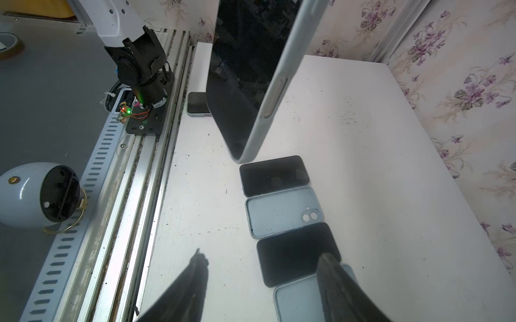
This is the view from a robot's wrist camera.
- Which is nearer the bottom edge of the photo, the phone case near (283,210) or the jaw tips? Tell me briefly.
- The jaw tips are closer to the bottom edge than the phone case near (283,210).
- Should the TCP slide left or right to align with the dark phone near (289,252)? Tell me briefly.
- right
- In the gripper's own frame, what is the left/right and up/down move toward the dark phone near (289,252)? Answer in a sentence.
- It's 5.3 cm right and 20.0 cm down.
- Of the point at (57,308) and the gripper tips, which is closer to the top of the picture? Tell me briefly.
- The gripper tips are closer to the top edge than the point at (57,308).
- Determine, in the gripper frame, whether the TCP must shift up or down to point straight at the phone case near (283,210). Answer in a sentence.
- The gripper should go down.
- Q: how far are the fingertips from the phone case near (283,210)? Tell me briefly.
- 27.9 cm away.
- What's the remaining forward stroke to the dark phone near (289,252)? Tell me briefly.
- 16.0 cm forward.
